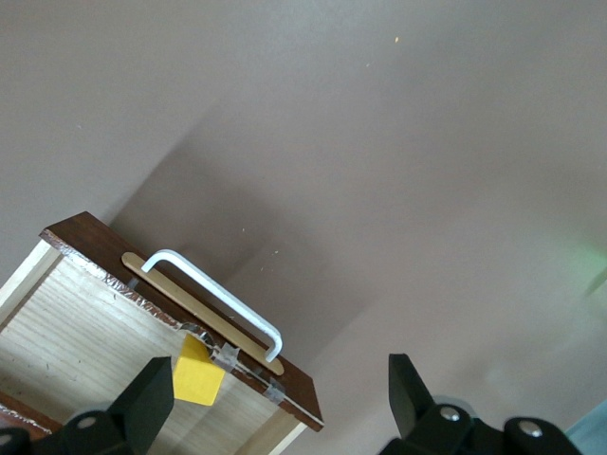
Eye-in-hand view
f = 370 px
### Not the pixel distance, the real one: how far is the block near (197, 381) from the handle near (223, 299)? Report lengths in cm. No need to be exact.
About 9 cm apart.

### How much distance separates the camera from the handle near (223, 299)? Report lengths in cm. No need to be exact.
Somewhere near 37 cm.

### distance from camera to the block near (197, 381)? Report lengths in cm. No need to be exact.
Estimated at 37 cm.

